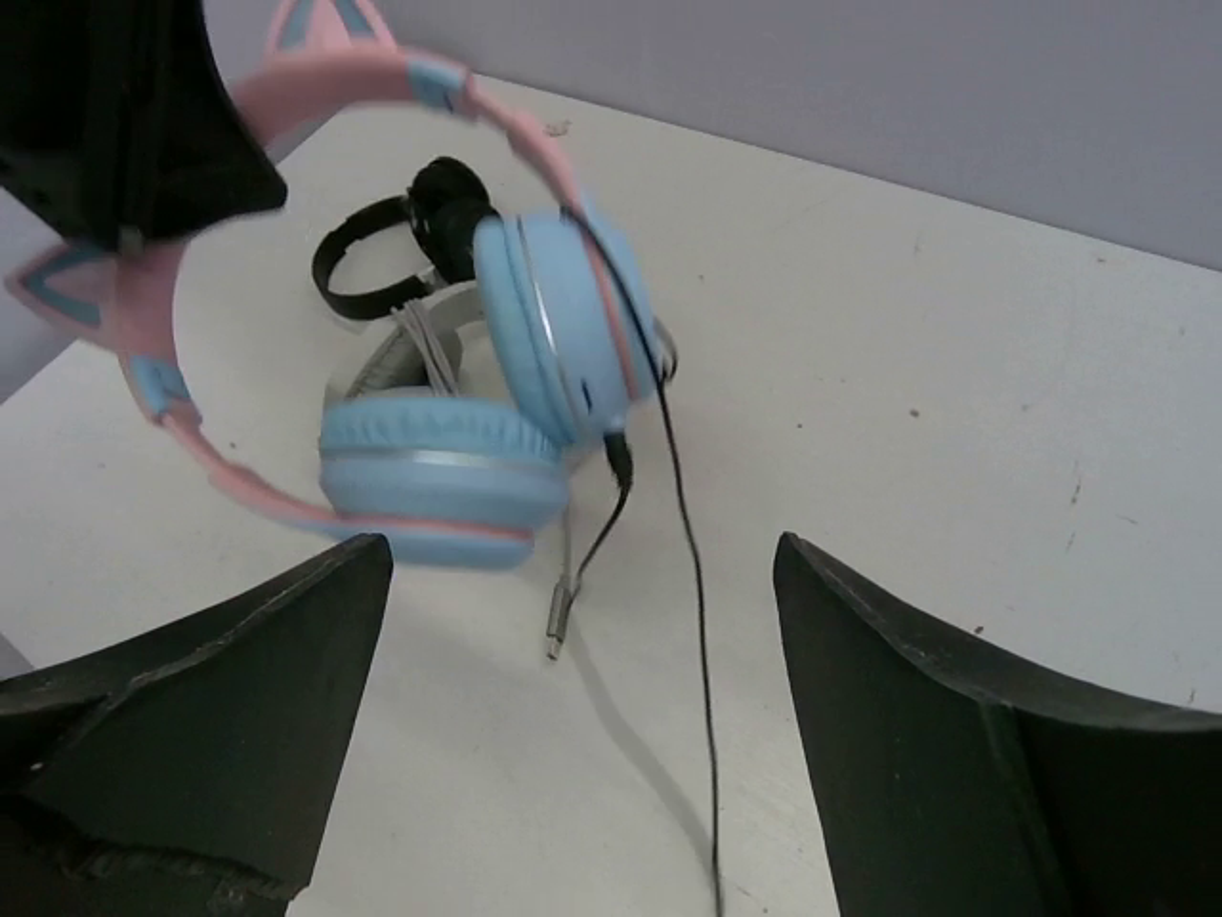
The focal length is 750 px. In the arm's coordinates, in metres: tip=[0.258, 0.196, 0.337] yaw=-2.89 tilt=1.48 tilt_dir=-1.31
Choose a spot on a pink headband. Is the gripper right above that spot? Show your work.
Pink headband: at (333, 52)
Where the gripper would land: (695, 817)
Gap right in the image ≈ -0.096 m
Gap up in the image ≈ 0.206 m
Image right, in the arm's axes = (cos(yaw), sin(yaw)) = (cos(-2.89), sin(-2.89)) = (-0.969, -0.249)
Image up, in the arm's axes = (-sin(yaw), cos(yaw)) = (0.249, -0.969)
Move = gap right * image right + gap up * image up = -0.096 * (-0.969, -0.249) + 0.206 * (0.249, -0.969) = (0.144, -0.176) m
New position = tip + move = (0.258, 0.196) + (0.144, -0.176) = (0.402, 0.020) m
Distance to move = sqrt(0.144^2 + (-0.176)^2) = 0.227 m
Lined up (within 0.02 m)? 0.227 >= 0.02, so no
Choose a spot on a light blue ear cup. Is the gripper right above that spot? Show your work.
Light blue ear cup: at (575, 411)
Where the gripper would land: (695, 817)
Gap right in the image ≈ -0.015 m
Gap up in the image ≈ 0.082 m
Image right, in the arm's axes = (cos(yaw), sin(yaw)) = (cos(-2.89), sin(-2.89)) = (-0.969, -0.249)
Image up, in the arm's axes = (-sin(yaw), cos(yaw)) = (0.249, -0.969)
Move = gap right * image right + gap up * image up = -0.015 * (-0.969, -0.249) + 0.082 * (0.249, -0.969) = (0.035, -0.076) m
New position = tip + move = (0.258, 0.196) + (0.035, -0.076) = (0.293, 0.120) m
Distance to move = sqrt(0.035^2 + (-0.076)^2) = 0.084 m
Lined up (within 0.02 m)? 0.084 >= 0.02, so no
